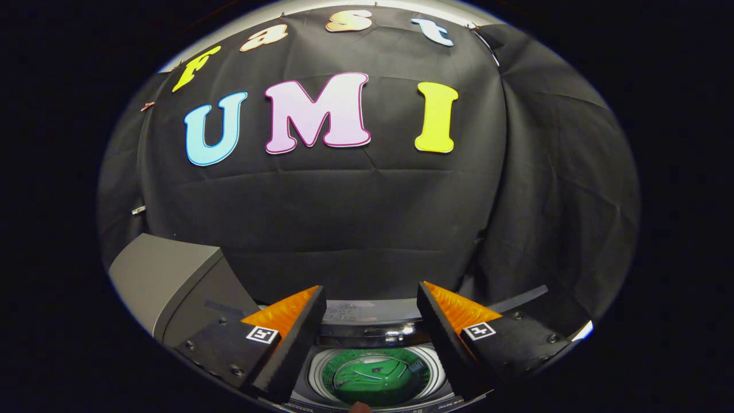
Between the point at (x=289, y=320) and the point at (x=519, y=225), the lens is nearest to the point at (x=289, y=320).
Between the point at (x=390, y=132) and the point at (x=453, y=213), the lens is nearest to the point at (x=390, y=132).
Looking through the camera, the point at (x=489, y=297) is about 26.2 in away.
